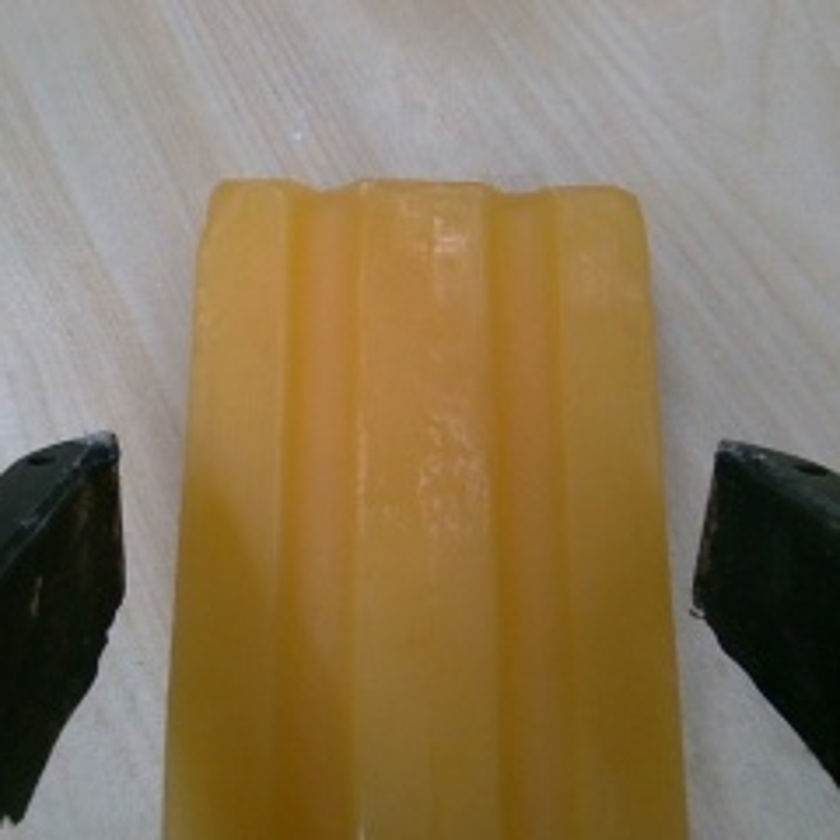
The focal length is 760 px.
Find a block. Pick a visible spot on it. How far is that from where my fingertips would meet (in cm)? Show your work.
Where the fingertips would meet: pixel (394, 463), depth ≈ 11.2 cm
Block: pixel (428, 526), depth ≈ 11.1 cm
Forward = object depth - fingertip depth = 11.1 - 11.2 = -0.1 cm
Right of the fingertips ≈ 0.5 cm
Down from the fingertips ≈ 0.9 cm
Straight-line distance = √(forward² + right² + down²) = √((-0.1)² + 0.5² + 0.9²) = 1.0 cm
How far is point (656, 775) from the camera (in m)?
0.104
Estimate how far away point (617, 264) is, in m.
0.120
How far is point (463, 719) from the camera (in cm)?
10.5
